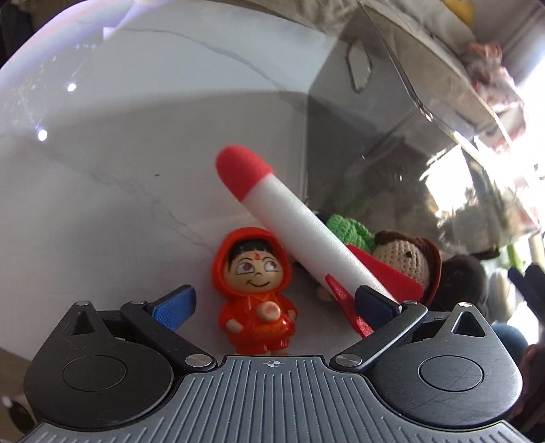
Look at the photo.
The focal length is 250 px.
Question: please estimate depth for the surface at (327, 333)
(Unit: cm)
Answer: I'd estimate 23.1 centimetres.

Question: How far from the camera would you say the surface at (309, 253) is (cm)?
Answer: It's about 15.5 centimetres away.

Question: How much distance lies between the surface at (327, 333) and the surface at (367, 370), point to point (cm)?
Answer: 18.3 centimetres or so.

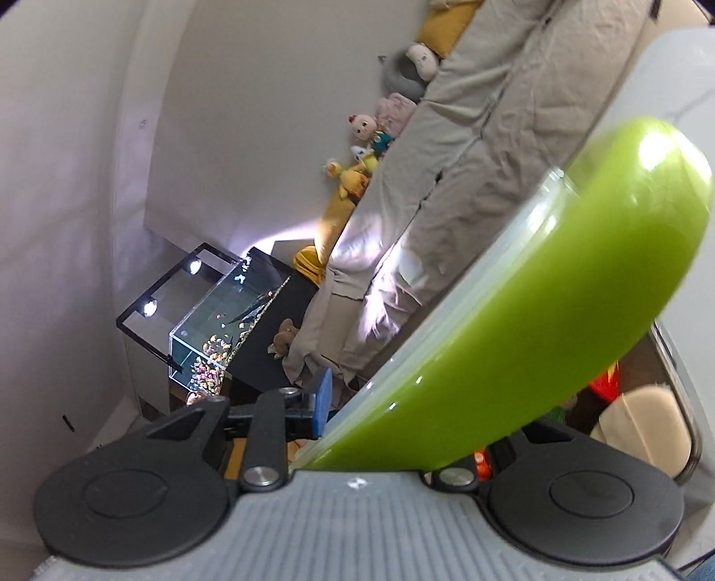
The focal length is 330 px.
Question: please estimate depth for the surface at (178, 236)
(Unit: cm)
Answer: I'd estimate 236.9 centimetres.

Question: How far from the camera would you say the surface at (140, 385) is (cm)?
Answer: It's about 394.8 centimetres away.

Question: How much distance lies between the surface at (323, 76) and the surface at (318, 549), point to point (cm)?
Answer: 190.4 centimetres or so.

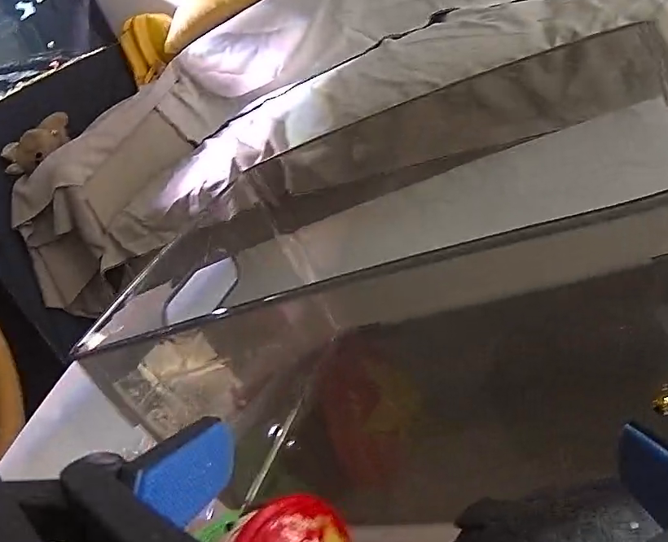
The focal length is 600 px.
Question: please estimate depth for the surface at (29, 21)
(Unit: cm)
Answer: I'd estimate 173.9 centimetres.

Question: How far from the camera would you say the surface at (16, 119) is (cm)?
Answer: It's about 148.8 centimetres away.

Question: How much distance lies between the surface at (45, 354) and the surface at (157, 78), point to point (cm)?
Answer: 95.4 centimetres or so.

